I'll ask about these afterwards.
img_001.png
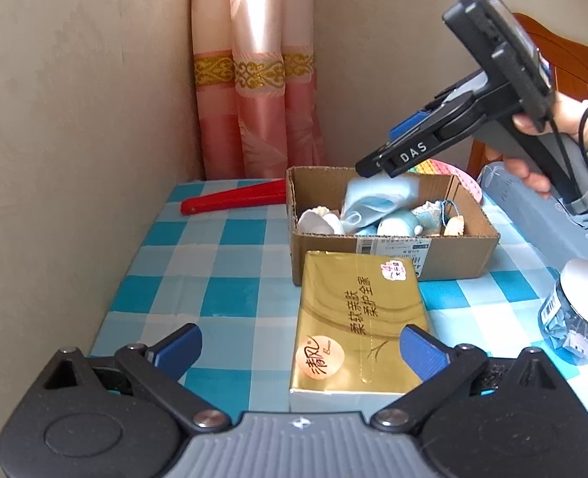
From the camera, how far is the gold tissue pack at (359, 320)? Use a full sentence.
Along the camera's viewing axis, the gold tissue pack at (359, 320) is 20.3 cm out.
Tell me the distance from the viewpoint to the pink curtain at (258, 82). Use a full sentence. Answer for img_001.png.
The scene depth at the pink curtain at (258, 82) is 47.3 cm.
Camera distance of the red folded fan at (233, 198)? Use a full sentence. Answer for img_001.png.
The distance from the camera to the red folded fan at (233, 198) is 44.0 cm.
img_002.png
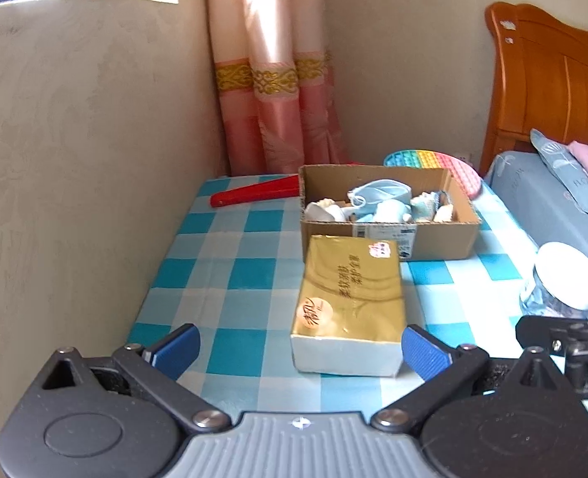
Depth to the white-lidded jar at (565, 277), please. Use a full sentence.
Measured from the camera, the white-lidded jar at (565, 277) is 23.7 cm away.
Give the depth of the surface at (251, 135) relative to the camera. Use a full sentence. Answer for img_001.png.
In camera coordinates, the surface at (251, 135) has a depth of 54.2 cm.
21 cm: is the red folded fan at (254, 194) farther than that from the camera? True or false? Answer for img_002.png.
True
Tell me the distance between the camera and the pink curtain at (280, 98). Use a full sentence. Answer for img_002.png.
Seen from the camera, the pink curtain at (280, 98) lies at a depth of 55.2 cm.
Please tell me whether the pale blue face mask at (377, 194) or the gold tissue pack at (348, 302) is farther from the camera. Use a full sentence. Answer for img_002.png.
Comparing the pale blue face mask at (377, 194) with the gold tissue pack at (348, 302), the object at greater depth is the pale blue face mask.
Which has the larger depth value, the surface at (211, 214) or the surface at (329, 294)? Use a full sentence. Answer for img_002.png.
Of the surface at (211, 214) and the surface at (329, 294), the one farther from the camera is the surface at (211, 214).
